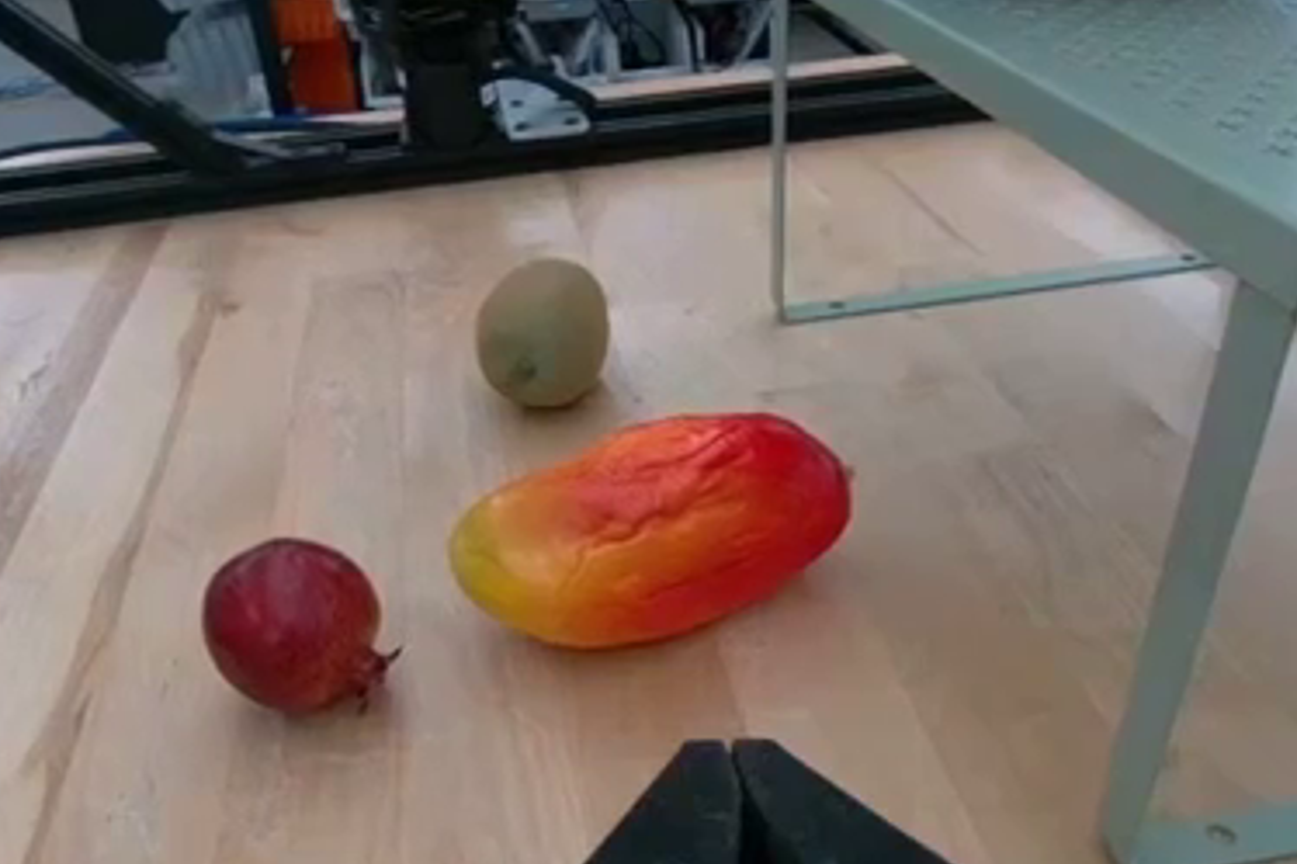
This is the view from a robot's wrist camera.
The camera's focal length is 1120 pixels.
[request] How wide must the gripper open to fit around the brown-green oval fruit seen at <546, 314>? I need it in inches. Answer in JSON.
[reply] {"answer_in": 2.1}
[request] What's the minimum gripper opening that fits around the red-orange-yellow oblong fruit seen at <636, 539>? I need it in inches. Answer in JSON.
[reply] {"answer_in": 2.5}
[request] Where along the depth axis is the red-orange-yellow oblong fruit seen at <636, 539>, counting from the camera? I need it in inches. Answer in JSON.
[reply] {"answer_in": 12.4}
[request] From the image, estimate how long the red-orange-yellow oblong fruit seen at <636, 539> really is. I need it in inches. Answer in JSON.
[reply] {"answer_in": 4.4}
